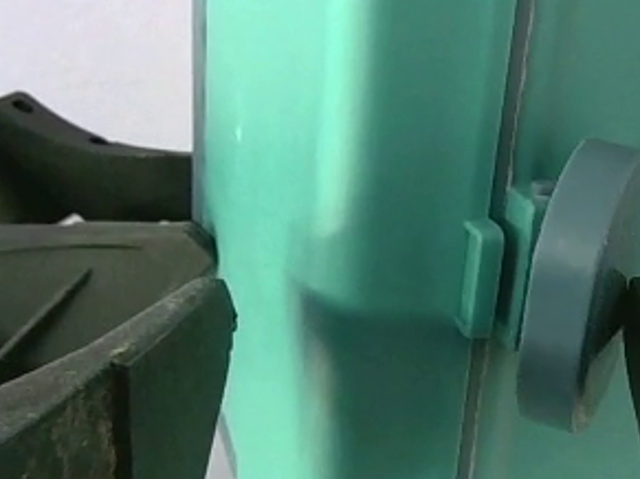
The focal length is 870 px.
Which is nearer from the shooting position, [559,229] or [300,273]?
[559,229]

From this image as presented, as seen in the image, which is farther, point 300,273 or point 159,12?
point 159,12

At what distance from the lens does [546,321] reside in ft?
0.41

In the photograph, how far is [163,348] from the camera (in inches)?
4.72

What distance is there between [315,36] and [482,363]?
6.4cm

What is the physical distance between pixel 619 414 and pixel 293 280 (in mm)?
72

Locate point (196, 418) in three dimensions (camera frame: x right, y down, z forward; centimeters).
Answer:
(-1.8, 2.6, 13.5)

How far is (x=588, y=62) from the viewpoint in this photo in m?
0.14

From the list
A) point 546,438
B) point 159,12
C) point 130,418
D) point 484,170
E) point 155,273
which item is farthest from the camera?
point 159,12

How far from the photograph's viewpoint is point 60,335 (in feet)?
0.86

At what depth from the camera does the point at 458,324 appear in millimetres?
148

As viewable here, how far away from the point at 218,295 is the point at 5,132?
21.4cm

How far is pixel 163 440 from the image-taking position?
0.394 feet

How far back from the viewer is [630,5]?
0.458 ft

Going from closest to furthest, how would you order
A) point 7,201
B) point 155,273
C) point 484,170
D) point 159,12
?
point 484,170 < point 155,273 < point 7,201 < point 159,12

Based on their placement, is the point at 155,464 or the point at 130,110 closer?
the point at 155,464

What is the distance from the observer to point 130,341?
117mm

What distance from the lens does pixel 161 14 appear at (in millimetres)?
627

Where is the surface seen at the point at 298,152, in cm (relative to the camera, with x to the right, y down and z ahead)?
(-0.4, -1.6, 15.7)

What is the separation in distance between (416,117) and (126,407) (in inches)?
2.44

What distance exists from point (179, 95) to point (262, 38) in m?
0.47

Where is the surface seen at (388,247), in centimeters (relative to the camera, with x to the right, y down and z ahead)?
(1.1, 0.1, 14.3)

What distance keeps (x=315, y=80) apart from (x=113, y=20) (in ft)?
1.68
